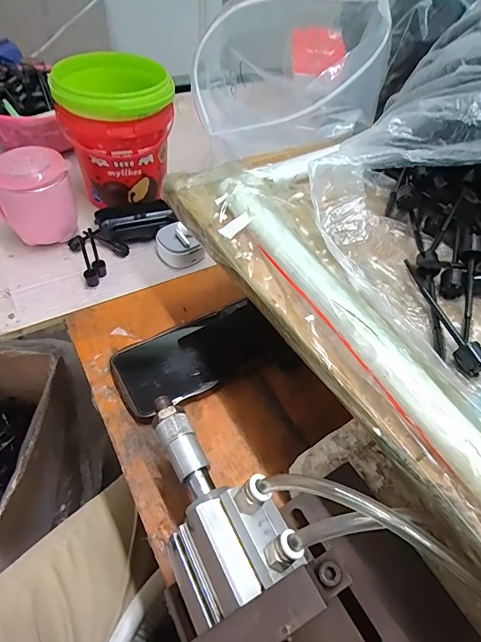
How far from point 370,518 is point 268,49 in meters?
0.83

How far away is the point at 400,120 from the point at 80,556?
0.49m

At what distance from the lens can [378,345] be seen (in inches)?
8.59

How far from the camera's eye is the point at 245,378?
38.4cm

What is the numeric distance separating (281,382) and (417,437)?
193 mm

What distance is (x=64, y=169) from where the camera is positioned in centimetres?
43.6

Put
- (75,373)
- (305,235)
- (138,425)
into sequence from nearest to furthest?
(305,235)
(138,425)
(75,373)

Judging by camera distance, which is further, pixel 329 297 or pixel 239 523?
pixel 329 297

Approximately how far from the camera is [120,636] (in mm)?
390

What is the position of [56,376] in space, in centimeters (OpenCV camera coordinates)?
(-31.9, 9.6, 69.5)

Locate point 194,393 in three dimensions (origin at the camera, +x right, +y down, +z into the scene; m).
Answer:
(-0.041, 0.065, 0.361)

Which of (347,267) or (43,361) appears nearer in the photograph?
(347,267)

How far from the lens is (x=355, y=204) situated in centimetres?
28.2

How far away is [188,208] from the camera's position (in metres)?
0.33

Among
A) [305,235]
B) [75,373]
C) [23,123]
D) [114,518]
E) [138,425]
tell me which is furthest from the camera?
[75,373]

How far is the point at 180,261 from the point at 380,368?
319 millimetres

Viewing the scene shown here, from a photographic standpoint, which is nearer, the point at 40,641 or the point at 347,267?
the point at 347,267

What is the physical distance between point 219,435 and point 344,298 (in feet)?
0.57

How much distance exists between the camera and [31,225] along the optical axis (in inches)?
19.07

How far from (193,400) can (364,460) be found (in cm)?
15.3

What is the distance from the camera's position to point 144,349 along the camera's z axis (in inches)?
15.17

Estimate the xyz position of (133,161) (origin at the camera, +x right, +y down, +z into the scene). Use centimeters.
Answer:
(-12.7, -19.0, 47.9)

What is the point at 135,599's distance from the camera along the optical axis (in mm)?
412
